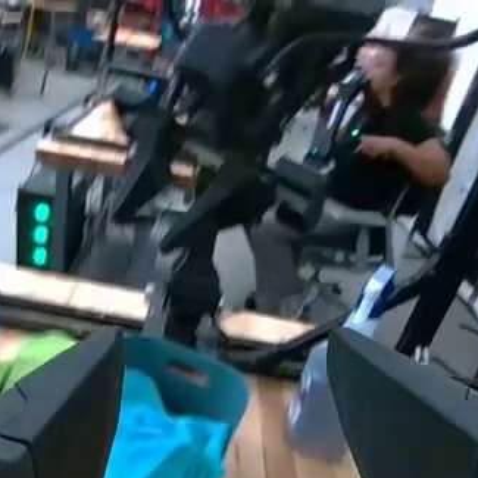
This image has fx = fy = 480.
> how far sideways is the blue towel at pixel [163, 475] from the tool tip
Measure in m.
0.035 to the left
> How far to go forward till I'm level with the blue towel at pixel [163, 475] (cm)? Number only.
26.4
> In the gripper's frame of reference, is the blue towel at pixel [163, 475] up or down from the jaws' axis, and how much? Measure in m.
0.287 down
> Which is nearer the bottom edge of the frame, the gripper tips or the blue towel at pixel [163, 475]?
the blue towel at pixel [163, 475]
